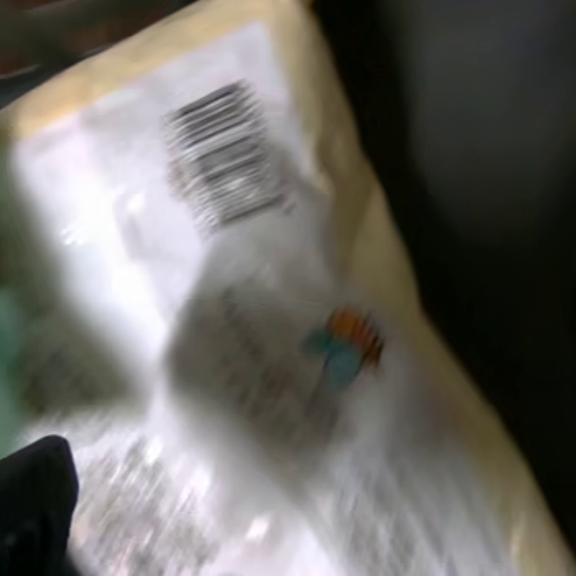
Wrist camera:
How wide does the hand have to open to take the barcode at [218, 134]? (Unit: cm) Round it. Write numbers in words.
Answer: Two centimetres.
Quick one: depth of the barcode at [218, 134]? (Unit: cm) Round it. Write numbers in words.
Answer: Eleven centimetres.
